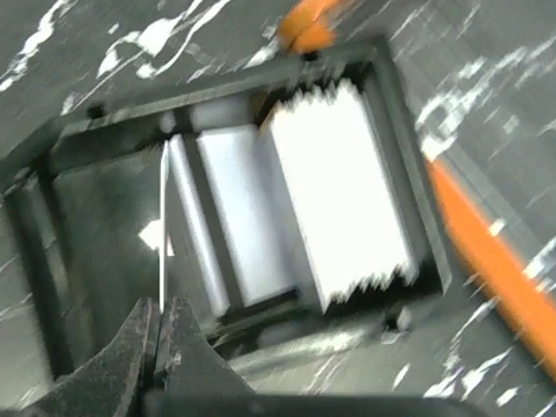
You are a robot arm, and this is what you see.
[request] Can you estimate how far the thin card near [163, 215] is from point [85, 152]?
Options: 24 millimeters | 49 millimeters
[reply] 49 millimeters
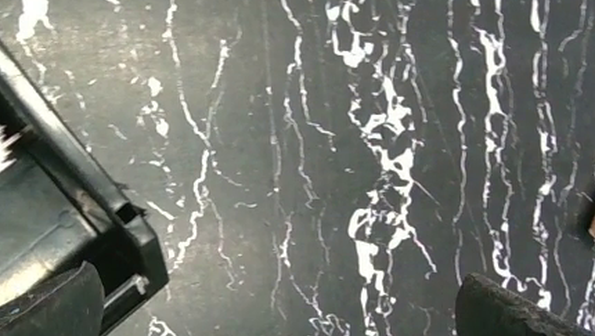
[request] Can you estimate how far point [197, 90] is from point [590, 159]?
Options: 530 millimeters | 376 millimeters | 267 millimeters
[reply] 376 millimeters
